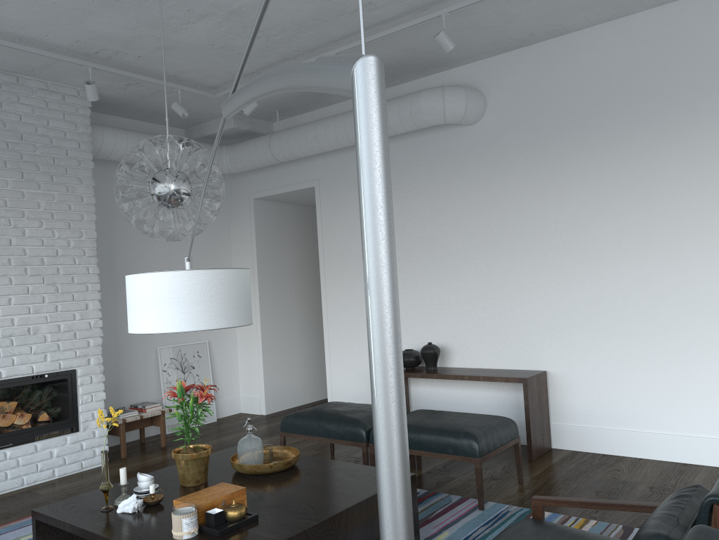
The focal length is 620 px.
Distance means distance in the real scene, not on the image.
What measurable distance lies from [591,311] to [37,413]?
14.4 ft

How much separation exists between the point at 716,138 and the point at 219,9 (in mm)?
3425

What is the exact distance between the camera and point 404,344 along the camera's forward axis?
5.81 metres

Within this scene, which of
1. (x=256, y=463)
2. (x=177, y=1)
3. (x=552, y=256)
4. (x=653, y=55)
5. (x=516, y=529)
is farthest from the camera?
(x=552, y=256)

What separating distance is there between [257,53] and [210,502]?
3.43m

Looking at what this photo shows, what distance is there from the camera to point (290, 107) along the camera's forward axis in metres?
6.31

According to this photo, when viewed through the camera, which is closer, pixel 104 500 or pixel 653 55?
pixel 104 500

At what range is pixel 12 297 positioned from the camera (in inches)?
189

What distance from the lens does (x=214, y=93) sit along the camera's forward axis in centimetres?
558

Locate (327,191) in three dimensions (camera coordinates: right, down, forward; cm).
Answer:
(-33, -80, 637)

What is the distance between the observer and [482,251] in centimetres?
531

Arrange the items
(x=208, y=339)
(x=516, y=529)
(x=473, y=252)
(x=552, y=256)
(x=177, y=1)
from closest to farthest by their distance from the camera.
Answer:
(x=516, y=529) < (x=177, y=1) < (x=552, y=256) < (x=473, y=252) < (x=208, y=339)

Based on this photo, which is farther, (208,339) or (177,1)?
(208,339)

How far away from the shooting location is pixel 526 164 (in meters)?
5.05

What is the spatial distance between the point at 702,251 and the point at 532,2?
206cm

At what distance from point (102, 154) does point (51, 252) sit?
1.10m

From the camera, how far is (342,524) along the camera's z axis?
2.72 m

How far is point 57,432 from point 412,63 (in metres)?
4.23

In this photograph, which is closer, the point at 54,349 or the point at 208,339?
the point at 54,349

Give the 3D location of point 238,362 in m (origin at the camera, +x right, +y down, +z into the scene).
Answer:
(-1.41, 1.08, 7.25)

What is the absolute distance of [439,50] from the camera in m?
5.00

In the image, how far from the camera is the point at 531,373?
4864 mm

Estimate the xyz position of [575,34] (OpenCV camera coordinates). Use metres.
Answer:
(1.66, -1.80, 4.78)
